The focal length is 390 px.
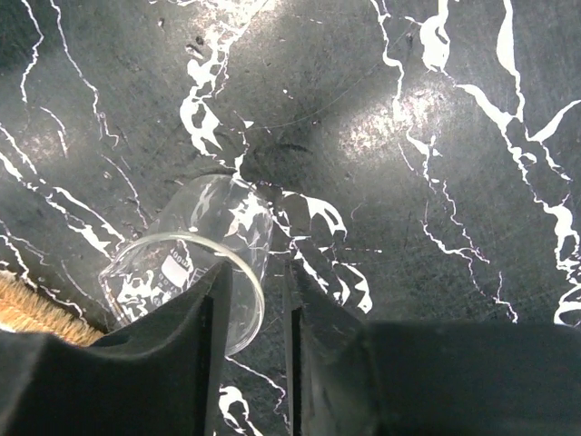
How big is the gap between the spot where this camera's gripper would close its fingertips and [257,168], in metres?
0.060

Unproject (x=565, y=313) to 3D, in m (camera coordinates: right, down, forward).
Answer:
(0.152, 0.053, 0.221)

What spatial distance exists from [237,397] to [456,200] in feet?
0.616

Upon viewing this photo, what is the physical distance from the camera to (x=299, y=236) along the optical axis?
20.6 centimetres

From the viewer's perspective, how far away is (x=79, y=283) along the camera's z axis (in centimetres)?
22.6

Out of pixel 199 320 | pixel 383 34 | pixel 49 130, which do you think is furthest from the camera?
pixel 49 130

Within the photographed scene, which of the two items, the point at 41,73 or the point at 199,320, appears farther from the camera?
the point at 41,73

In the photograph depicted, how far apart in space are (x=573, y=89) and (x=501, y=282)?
99mm

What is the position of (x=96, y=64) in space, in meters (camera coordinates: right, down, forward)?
(-0.086, -0.068, 0.171)

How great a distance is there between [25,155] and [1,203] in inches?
1.38

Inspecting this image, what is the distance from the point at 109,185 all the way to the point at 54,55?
0.063 metres

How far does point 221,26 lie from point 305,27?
1.37 inches

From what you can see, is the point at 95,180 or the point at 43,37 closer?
the point at 43,37

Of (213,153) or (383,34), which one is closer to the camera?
(383,34)

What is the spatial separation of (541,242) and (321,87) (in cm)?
13.6

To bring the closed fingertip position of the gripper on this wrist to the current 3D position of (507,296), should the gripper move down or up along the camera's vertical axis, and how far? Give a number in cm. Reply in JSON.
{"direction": "down", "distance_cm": 2.4}

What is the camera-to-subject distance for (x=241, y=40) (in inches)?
6.50

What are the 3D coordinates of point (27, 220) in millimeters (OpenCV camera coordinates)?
(-144, 1, 208)

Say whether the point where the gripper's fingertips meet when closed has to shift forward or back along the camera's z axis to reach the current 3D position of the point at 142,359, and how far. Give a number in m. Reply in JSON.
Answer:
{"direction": "back", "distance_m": 0.098}

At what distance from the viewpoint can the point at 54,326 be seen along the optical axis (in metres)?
0.221

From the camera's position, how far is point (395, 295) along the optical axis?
22.0 cm

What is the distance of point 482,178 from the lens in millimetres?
188

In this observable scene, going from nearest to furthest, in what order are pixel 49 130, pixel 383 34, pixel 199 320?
pixel 199 320
pixel 383 34
pixel 49 130

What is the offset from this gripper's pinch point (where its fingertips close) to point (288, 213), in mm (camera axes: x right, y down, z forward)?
(12, -22, 52)

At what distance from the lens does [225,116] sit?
0.180 m

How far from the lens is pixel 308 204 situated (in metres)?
0.198

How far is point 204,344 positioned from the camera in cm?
9.3
